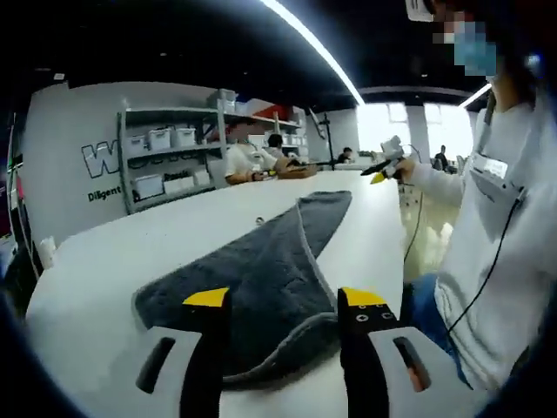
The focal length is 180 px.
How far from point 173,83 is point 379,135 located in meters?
5.962

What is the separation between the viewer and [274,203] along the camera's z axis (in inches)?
28.01

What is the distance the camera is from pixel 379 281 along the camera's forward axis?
0.206 meters

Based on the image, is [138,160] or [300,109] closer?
[138,160]

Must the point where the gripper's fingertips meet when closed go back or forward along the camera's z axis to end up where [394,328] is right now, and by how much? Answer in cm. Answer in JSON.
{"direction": "back", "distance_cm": 5.8}

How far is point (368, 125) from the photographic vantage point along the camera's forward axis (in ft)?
17.576

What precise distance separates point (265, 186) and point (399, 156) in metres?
0.887

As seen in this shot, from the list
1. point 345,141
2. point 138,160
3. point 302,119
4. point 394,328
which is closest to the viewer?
point 394,328

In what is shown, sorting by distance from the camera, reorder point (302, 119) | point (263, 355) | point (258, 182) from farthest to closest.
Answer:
point (302, 119) > point (258, 182) > point (263, 355)

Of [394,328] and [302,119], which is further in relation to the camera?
[302,119]

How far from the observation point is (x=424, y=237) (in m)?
2.129

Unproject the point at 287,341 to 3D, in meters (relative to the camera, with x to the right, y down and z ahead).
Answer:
(0.005, 0.114, 0.129)

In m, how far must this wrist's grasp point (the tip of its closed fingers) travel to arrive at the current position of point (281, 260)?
0.154

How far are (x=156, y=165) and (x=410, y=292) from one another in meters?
3.071

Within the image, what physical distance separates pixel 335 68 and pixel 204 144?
2741mm

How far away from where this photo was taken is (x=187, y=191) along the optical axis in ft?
7.599

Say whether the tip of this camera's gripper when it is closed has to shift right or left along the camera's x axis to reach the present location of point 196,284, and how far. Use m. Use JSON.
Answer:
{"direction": "left", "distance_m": 0.120}

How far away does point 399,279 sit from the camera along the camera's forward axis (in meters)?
0.200

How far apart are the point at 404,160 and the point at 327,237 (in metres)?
0.409

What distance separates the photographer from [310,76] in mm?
3422

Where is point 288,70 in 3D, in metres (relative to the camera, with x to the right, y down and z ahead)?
(0.128, -2.901, 3.041)

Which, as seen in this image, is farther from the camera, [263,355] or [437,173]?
[437,173]

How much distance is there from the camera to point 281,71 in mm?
3090

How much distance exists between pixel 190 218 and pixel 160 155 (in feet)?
7.966

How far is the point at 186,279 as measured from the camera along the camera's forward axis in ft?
0.773

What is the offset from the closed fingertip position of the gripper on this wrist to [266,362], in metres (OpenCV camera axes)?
(-0.010, 0.077, -0.010)

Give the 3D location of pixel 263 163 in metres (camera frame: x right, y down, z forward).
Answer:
(-0.192, -0.466, 1.812)
